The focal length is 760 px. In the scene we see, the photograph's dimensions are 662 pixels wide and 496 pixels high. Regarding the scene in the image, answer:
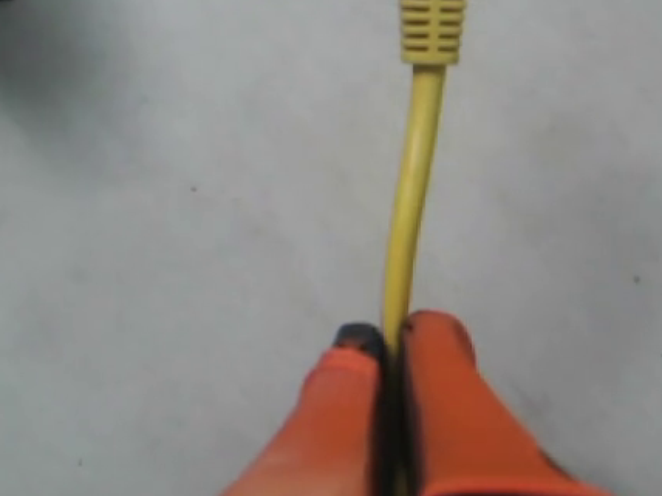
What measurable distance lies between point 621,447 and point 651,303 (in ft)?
0.114

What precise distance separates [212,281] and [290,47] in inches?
2.37

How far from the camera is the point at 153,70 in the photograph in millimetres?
188

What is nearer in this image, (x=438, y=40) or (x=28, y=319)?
(x=438, y=40)

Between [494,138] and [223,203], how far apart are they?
0.068 m

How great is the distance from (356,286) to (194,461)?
5.6 cm

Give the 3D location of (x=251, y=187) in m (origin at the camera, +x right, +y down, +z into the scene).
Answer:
(-0.019, -0.015, 0.187)

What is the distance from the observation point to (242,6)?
0.185 meters

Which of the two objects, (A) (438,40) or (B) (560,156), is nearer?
(A) (438,40)

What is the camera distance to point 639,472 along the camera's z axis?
7.18 inches

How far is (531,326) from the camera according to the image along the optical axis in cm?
18.3

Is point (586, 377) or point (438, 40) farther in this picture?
point (586, 377)

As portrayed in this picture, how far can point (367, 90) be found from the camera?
18.4 cm

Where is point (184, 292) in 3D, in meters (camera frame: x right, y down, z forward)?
(-0.035, 0.011, 0.189)

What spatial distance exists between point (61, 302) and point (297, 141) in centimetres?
6.8

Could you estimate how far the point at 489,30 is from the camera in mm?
181

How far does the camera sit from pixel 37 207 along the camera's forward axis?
191 mm

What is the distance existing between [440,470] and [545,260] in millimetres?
112

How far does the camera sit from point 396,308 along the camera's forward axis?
117 mm

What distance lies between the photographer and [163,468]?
19.1 cm

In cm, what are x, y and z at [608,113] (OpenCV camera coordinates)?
(6.7, -3.3, 17.9)
